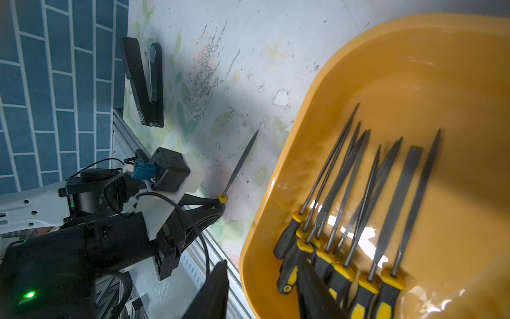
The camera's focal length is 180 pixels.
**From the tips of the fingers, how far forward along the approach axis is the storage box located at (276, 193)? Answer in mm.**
68

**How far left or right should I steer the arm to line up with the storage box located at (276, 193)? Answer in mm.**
right by 16

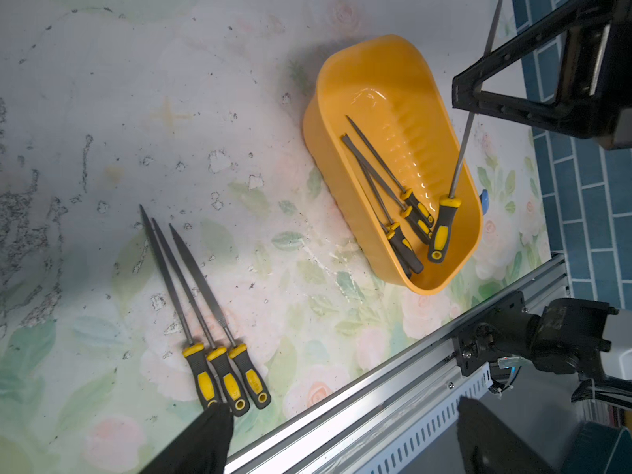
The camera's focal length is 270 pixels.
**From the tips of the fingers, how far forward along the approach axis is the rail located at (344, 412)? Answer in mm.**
130

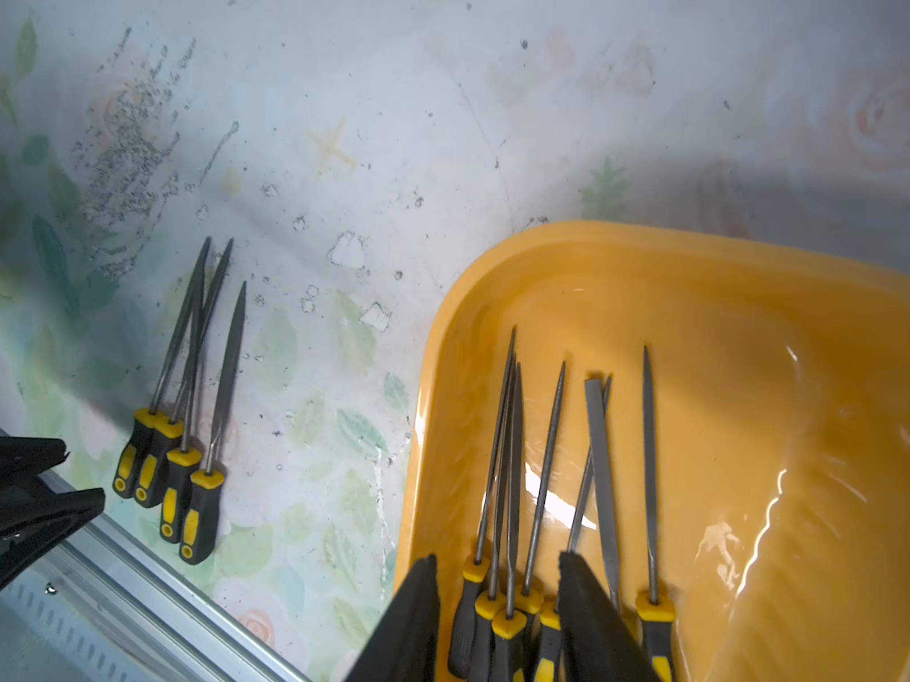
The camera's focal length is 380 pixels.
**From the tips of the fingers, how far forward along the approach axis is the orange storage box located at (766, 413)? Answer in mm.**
78

